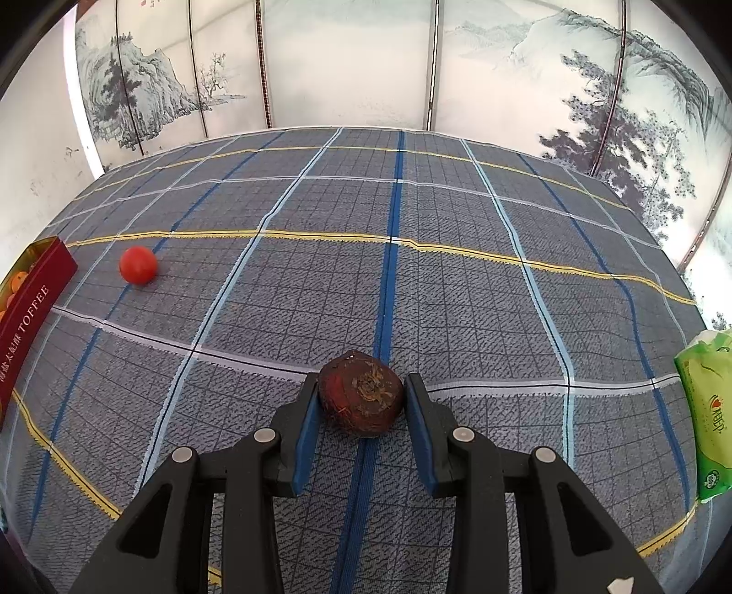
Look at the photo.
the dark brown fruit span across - 36 mm
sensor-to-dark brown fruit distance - 101 mm
